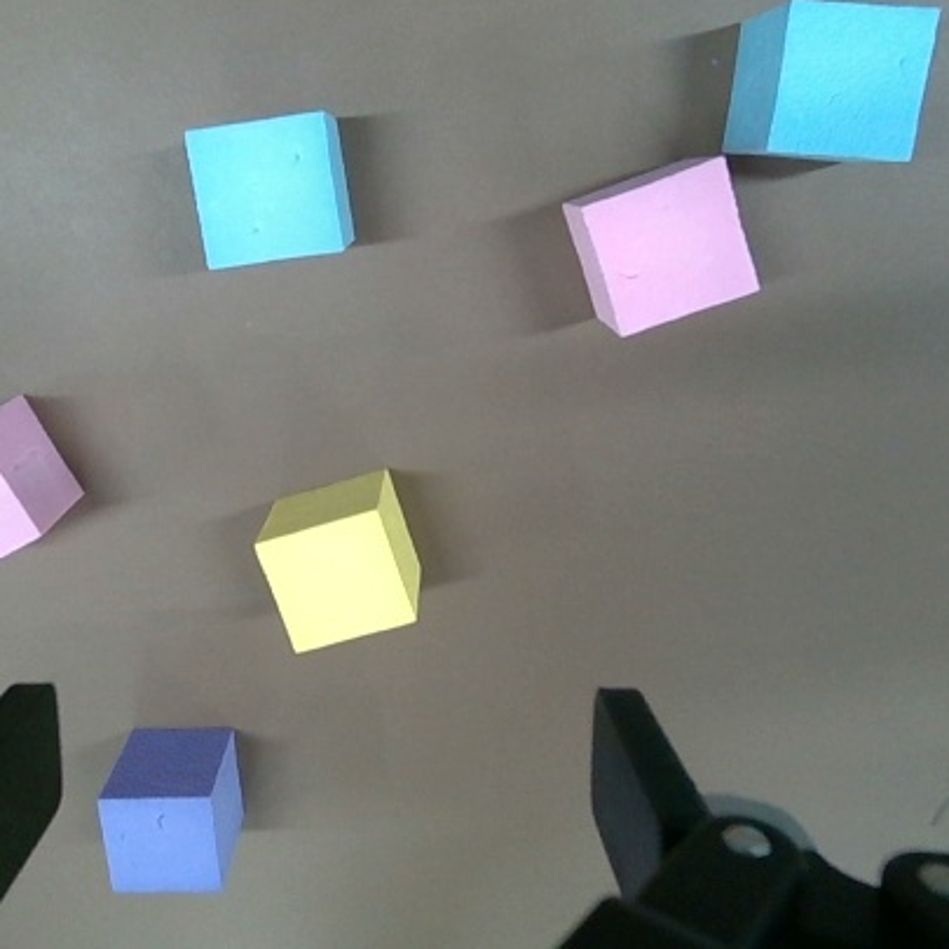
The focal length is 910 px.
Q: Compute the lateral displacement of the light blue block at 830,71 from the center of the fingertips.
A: Right: 19.1 cm.
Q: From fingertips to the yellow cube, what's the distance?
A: Approx. 26.2 cm.
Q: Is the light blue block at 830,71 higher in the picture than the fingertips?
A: Yes.
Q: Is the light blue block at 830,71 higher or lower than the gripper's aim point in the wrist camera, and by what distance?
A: Up: 17.5 cm.
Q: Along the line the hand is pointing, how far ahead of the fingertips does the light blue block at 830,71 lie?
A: Approx. 21.6 cm.
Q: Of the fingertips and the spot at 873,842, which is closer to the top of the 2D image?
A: The fingertips.
